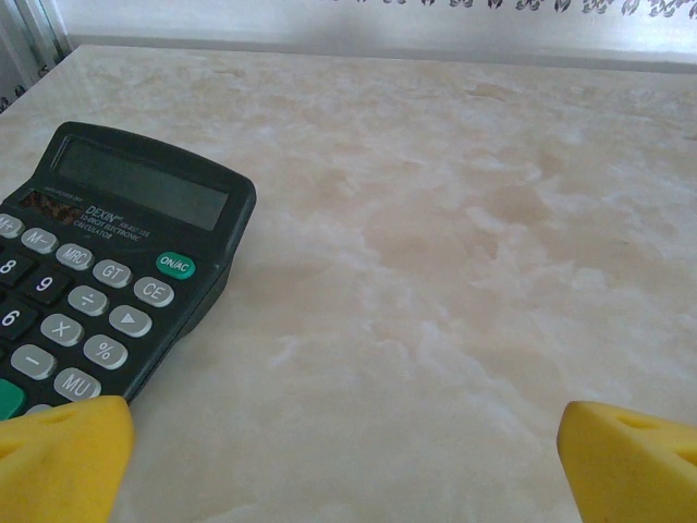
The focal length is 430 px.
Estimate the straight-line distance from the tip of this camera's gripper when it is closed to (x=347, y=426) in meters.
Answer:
0.074

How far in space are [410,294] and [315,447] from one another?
0.084 metres

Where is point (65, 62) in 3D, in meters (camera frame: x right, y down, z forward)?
(-0.239, -0.175, 0.367)

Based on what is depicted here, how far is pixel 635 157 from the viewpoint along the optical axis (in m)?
0.290

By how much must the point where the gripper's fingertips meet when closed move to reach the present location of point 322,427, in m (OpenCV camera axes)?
(-0.008, 0.027, 0.068)

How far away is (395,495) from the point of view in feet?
0.480

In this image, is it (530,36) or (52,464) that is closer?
(52,464)

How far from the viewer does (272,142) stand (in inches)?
11.49

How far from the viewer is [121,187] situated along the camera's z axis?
0.199 m

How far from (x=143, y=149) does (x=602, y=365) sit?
23.0 centimetres

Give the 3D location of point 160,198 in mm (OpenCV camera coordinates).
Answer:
(-82, -30, 193)

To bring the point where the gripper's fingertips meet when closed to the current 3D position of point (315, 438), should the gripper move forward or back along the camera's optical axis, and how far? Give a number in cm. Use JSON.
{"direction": "forward", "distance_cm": 6.5}

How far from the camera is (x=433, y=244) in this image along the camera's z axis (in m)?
0.229

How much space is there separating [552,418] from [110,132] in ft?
0.779

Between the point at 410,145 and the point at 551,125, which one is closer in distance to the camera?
the point at 410,145

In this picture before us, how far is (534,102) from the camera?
339 millimetres

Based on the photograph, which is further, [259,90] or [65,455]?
[259,90]

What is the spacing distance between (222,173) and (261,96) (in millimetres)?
169

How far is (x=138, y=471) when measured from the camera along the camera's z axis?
149 millimetres

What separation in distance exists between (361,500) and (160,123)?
0.277 metres

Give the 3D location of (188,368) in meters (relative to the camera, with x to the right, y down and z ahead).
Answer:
(-0.063, 0.043, 0.176)

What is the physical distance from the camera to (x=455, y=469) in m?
0.153

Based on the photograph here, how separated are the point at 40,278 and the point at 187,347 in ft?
0.217

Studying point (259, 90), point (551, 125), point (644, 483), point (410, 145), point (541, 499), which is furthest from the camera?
point (259, 90)

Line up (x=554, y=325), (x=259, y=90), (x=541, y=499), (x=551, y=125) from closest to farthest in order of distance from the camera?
(x=541, y=499) → (x=554, y=325) → (x=551, y=125) → (x=259, y=90)

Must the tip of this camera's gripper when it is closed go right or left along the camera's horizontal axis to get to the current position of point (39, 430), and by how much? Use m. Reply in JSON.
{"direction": "left", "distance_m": 0.054}

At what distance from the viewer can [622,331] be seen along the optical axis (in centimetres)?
19.4
